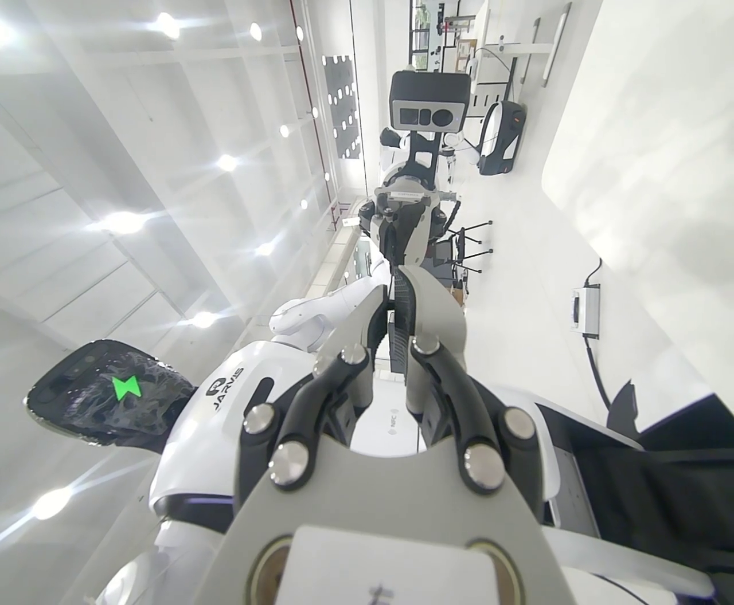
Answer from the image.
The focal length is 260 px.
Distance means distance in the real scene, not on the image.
Query: What distance is there between the spot at pixel <551, 388> and the spot at pixel <654, 121>?
Result: 72.3 in
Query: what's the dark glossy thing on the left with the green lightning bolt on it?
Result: it's the screen-like head of a white robot, showing a green lightning bolt symbol.
Query: What's the distance between the spot at <401, 303> and the spot at pixel <641, 346>?
Result: 57.3 in
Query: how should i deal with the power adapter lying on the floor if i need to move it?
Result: lift it by its body, don't yank the cables
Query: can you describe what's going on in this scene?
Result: a gripper with grey and black fingers fills the middle of the view, with a white robot body close behind it. the room is a bright, white space with lots of ceiling lights, and the picture looks turned on its side. farther back there's more robotic equipment, along with some furniture.
Query: From this vantage point, how far off is the spot at <401, 303>?
Result: 4.4 in
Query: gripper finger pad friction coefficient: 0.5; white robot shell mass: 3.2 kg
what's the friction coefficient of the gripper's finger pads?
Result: it's 0.5
